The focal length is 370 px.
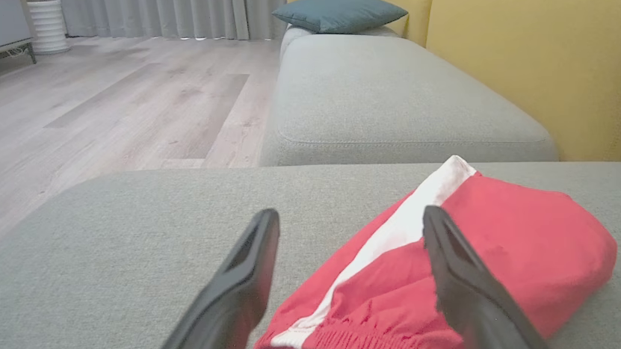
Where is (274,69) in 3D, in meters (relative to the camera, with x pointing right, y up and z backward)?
(-0.238, 0.718, -2.554)

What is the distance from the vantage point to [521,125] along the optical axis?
665mm

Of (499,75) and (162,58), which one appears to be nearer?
(499,75)

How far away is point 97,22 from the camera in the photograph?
3611 mm

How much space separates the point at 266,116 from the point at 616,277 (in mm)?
1553

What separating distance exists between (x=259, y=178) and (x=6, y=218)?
971mm

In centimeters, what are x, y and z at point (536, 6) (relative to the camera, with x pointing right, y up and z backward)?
(51.0, 38.4, -78.0)

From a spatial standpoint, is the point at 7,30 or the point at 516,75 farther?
the point at 7,30

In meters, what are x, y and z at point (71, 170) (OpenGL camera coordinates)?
(-0.779, 0.011, -1.263)

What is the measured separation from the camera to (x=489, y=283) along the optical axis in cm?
7.2

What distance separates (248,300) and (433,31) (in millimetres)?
1586

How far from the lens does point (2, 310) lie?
27.7 cm

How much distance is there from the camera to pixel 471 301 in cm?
7.1

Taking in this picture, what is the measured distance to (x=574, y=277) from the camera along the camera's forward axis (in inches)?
7.82

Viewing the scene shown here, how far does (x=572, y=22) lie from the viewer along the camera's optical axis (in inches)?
26.08

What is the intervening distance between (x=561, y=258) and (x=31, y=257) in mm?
425

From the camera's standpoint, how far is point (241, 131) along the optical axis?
153.9 centimetres

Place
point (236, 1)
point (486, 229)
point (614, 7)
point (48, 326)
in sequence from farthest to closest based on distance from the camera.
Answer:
point (236, 1) → point (614, 7) → point (486, 229) → point (48, 326)

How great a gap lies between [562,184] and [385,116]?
0.336m

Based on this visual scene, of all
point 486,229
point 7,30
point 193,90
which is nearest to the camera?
point 486,229

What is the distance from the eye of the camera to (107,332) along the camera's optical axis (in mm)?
249

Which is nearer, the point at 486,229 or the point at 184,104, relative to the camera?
the point at 486,229

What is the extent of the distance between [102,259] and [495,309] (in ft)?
1.079
